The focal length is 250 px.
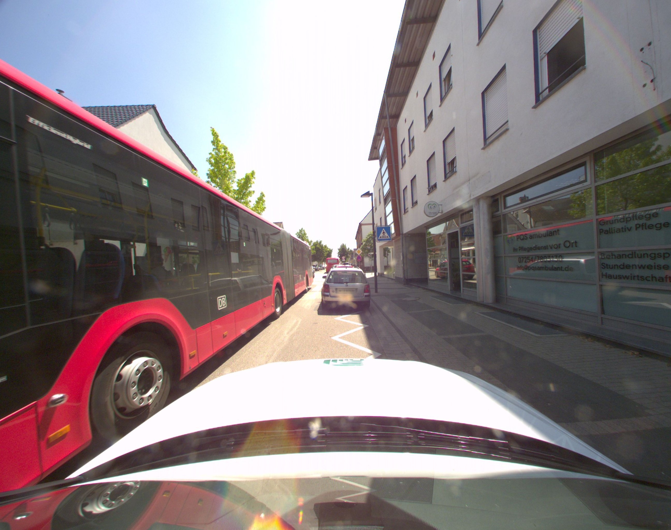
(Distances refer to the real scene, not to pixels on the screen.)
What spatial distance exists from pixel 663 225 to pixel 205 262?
9.77 m

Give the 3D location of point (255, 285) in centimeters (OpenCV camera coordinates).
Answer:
(-191, 49, 568)

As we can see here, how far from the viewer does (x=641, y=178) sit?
435cm

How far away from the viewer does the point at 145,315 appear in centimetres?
248

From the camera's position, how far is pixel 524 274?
6.18 metres

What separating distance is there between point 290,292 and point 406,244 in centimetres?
905

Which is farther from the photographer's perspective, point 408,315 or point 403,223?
point 403,223

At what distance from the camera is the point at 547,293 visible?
549 centimetres

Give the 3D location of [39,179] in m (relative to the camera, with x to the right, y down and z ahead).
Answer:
(-2.05, -0.56, 1.71)

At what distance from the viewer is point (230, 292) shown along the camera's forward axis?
444 cm

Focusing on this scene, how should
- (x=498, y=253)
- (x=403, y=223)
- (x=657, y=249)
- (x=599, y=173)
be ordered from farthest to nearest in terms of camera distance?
(x=403, y=223) > (x=498, y=253) > (x=599, y=173) > (x=657, y=249)

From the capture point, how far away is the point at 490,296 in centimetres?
715

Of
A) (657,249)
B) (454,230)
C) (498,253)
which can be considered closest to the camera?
(657,249)

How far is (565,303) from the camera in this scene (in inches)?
199

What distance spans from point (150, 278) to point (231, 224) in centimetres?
230

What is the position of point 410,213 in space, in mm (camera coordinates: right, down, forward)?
(3894, -2734, 13928)

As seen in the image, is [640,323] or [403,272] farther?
[403,272]

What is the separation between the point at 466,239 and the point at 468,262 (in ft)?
2.75

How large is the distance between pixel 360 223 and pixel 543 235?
45.3 meters

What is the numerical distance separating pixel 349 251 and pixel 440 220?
1578 inches

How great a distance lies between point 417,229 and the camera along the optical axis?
14.0 meters

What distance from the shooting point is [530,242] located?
5898mm

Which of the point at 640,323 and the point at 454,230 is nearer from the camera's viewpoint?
the point at 640,323
